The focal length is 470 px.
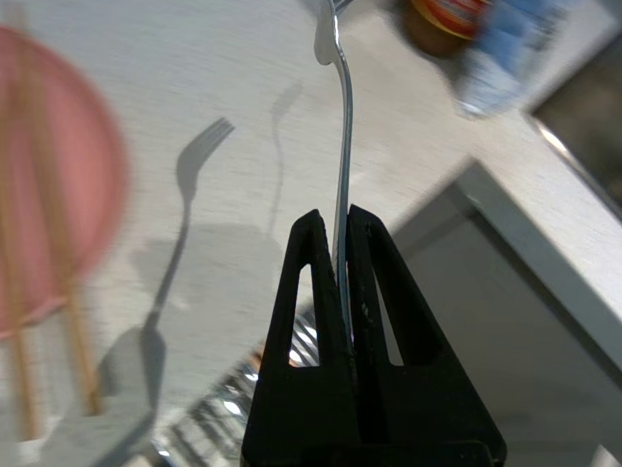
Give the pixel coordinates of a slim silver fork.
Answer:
(347, 124)

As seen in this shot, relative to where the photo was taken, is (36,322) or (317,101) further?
(317,101)

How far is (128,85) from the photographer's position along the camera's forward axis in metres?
0.32

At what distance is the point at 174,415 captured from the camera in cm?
25.2

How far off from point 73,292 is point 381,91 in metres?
0.29

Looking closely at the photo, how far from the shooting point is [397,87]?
1.370ft

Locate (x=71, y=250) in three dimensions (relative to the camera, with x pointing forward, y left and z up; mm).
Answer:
(265, 139, -10)

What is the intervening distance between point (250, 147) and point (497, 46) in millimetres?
244

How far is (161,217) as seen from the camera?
293 millimetres

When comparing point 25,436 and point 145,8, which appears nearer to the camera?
point 25,436

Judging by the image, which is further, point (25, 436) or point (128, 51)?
point (128, 51)

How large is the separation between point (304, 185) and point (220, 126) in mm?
74

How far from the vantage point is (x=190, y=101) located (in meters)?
0.34

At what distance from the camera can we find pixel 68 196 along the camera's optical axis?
275 mm

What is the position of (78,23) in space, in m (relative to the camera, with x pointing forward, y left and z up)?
(0.329, 0.167, 0.150)

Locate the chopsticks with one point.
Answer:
(3,217)

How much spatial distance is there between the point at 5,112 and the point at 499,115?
41.3 centimetres

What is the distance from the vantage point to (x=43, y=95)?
285 mm

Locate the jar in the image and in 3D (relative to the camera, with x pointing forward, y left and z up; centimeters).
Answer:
(444,12), at (42.6, -12.1, 20.2)

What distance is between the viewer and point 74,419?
0.23 m
